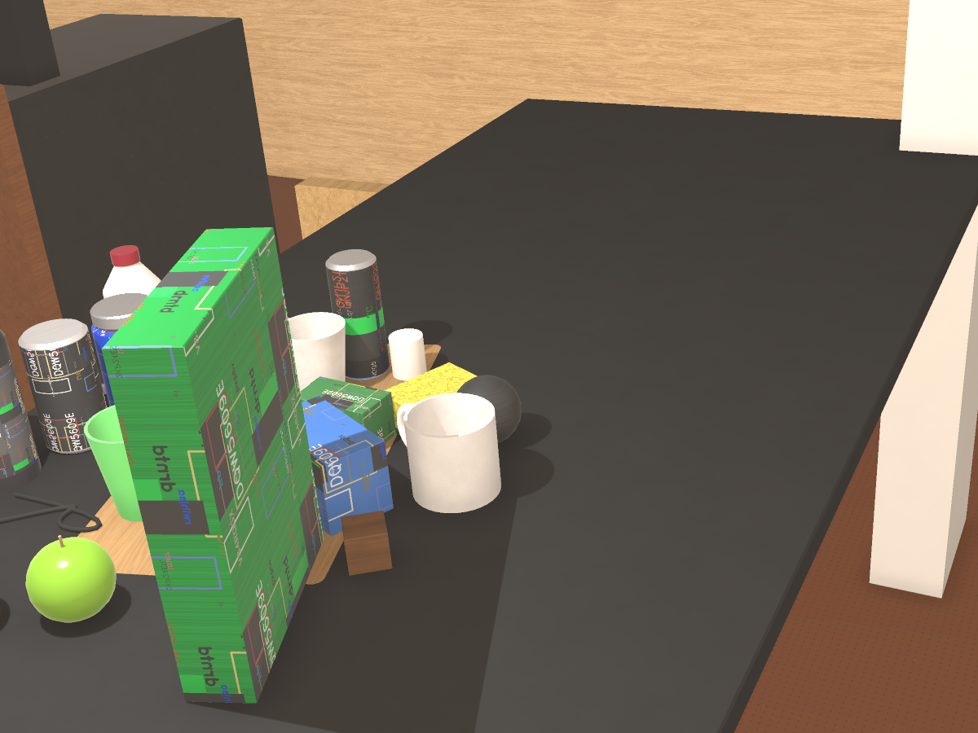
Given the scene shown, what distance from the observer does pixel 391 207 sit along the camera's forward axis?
1.86 meters

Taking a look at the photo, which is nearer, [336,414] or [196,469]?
[196,469]

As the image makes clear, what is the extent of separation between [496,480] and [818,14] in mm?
2665

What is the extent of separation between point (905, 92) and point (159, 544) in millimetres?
1408

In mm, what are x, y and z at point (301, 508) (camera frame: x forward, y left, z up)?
(1040, 152, -116)

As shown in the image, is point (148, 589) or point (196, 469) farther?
point (148, 589)

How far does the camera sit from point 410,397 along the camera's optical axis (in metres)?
1.24

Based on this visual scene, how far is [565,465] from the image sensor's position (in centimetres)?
118.3

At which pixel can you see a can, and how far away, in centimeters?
(63, 381), 123.7 centimeters

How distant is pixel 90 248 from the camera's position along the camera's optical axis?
121.86 inches

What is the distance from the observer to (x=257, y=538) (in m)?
0.93

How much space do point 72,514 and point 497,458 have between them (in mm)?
395

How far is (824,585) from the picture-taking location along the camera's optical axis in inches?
89.74

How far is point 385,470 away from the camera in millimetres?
1119

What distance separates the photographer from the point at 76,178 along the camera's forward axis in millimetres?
3023

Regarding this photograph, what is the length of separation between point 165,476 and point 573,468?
0.45 metres

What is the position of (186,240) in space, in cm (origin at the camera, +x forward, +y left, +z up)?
(340.4, 80.6, 33.5)

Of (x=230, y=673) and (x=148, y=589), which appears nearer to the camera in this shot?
(x=230, y=673)
